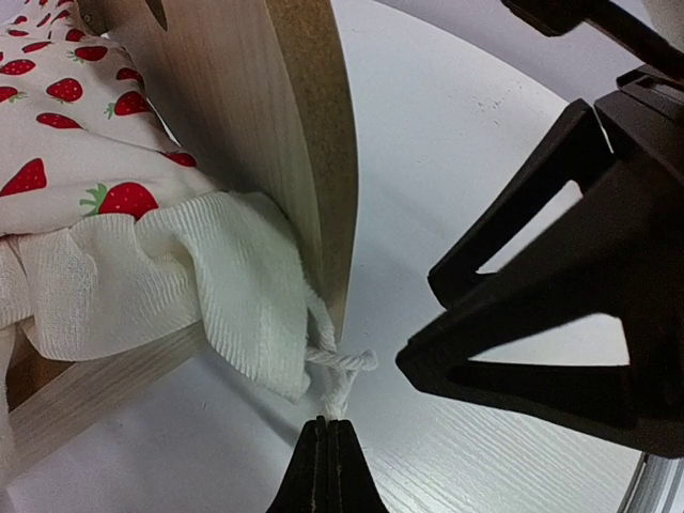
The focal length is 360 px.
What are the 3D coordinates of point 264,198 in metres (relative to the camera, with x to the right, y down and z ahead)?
(-0.018, -0.014, 0.098)

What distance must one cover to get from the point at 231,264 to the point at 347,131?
4.3cm

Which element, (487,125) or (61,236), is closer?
(61,236)

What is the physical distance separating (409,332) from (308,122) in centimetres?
17.6

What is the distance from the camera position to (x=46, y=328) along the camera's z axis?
71 mm

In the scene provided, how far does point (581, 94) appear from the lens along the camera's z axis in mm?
414

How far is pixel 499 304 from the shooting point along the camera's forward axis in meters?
0.07

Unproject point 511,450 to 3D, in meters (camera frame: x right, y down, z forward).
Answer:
(0.108, 0.120, 0.177)

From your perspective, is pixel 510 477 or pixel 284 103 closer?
pixel 284 103

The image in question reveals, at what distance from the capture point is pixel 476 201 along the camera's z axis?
280mm

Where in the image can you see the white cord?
[340, 369]

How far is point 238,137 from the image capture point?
0.09 meters

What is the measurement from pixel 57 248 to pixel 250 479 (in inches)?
6.00

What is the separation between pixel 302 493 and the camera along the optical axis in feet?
0.20

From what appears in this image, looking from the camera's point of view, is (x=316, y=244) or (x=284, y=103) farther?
(x=316, y=244)

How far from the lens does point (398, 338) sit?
0.21 metres

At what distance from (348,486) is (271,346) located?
0.141ft

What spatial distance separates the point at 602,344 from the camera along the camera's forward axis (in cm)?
21.8
